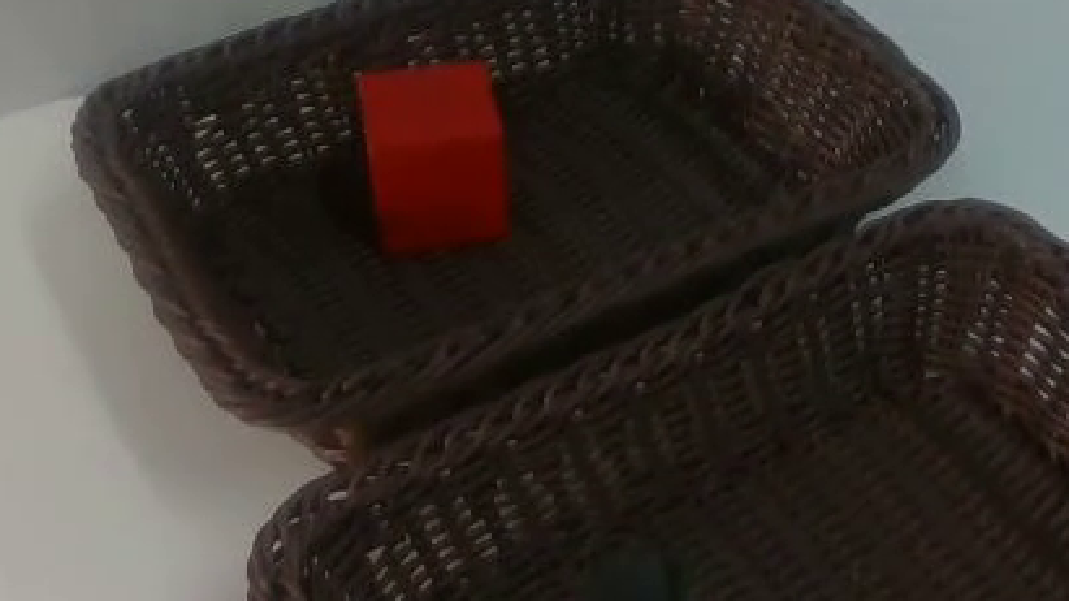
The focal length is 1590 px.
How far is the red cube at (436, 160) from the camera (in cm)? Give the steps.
Actual size: about 6.8 cm
Opposite edges: (423, 67), (449, 247)
Apparent size = sqrt((449 - 423)^2 + (247 - 67)^2) = 182 px
Distance from the camera = focal length * actual size / apparent size = 1590 * 6.8 / 182 = 59.4 cm
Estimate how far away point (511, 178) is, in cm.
63.7
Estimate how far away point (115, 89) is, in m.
0.593
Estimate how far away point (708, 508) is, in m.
0.528
